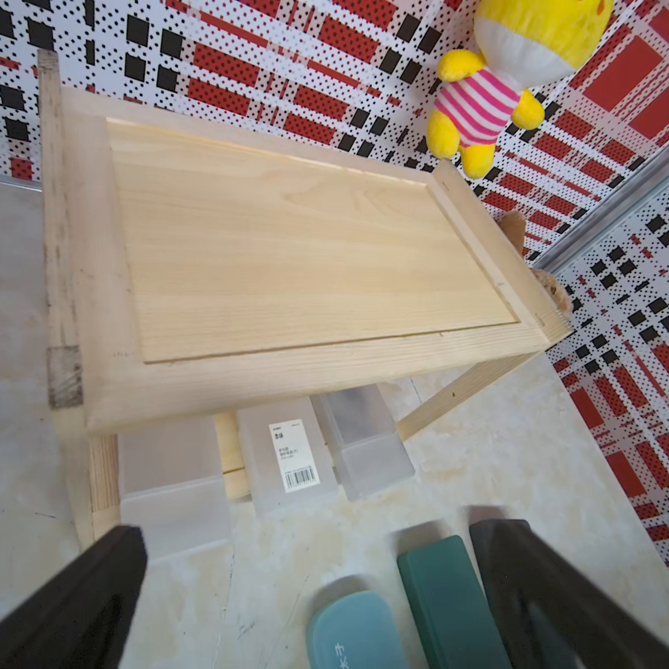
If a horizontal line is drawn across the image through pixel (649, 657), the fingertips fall above it.
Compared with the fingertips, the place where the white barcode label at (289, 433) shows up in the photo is higher.
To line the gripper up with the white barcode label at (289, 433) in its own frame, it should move 2.3 centimetres left and 14.0 centimetres down.
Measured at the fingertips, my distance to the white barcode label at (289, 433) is 24.4 centimetres.
